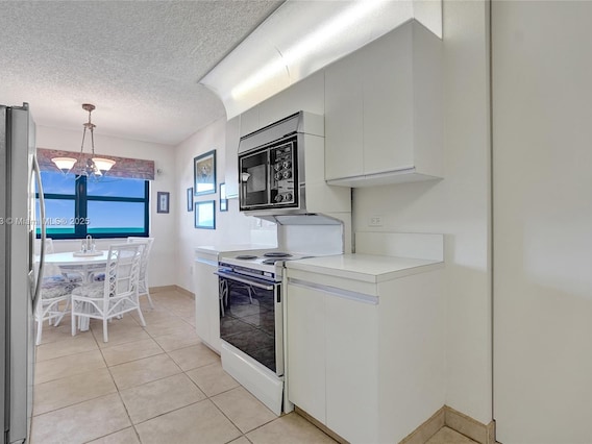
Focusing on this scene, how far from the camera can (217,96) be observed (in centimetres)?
349

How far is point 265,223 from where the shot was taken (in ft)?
11.0

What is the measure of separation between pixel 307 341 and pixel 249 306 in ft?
1.92

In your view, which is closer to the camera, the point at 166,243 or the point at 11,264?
the point at 11,264

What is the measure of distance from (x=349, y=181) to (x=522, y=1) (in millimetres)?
1261

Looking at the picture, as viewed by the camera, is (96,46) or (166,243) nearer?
(96,46)

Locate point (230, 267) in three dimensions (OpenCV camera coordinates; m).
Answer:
(-0.50, 0.35, 2.47)

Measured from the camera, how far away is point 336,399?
5.57ft

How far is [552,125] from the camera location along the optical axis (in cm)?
160

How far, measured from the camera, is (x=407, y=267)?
168 centimetres

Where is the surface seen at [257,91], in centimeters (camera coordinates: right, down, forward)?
(-36, -123, 304)

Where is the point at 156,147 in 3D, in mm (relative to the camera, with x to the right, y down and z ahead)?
(-2350, -1257, 5419)

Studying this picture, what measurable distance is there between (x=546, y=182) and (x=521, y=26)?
32.3 inches

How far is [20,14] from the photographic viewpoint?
2099 millimetres

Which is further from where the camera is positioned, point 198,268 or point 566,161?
point 198,268

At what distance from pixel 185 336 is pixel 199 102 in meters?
2.58

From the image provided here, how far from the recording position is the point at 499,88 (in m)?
1.76

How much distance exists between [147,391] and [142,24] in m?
2.58

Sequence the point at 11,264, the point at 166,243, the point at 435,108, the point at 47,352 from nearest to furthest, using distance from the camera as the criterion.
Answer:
the point at 11,264, the point at 435,108, the point at 47,352, the point at 166,243

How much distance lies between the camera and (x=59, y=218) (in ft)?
15.3

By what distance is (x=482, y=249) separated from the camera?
5.78 ft

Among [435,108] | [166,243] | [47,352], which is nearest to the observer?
[435,108]

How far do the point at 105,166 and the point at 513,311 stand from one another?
405cm
